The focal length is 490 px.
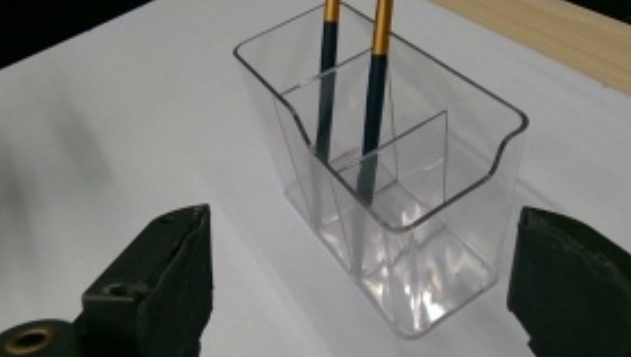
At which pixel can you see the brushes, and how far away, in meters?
[374, 77], 0.225 meters

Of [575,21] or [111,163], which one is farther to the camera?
[575,21]

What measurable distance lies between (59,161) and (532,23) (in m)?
0.402

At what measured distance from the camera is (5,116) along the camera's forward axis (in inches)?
17.37

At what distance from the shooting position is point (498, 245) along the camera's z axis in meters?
0.216

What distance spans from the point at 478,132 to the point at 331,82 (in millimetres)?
69

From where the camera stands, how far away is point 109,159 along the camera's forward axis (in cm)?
37.0

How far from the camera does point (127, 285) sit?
68 mm

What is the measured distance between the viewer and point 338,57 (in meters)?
0.261

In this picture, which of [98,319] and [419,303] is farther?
[419,303]

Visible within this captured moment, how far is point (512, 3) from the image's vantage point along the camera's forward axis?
0.449 metres

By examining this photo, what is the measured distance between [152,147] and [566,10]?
0.362m

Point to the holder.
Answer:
(401, 202)

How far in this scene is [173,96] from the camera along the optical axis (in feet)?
1.349

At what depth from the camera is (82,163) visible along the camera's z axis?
372 millimetres

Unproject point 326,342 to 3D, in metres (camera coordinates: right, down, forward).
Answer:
(0.006, 0.080, 0.235)

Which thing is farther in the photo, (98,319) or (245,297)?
(245,297)

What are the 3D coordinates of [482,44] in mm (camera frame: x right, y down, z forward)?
(127, -101, 376)
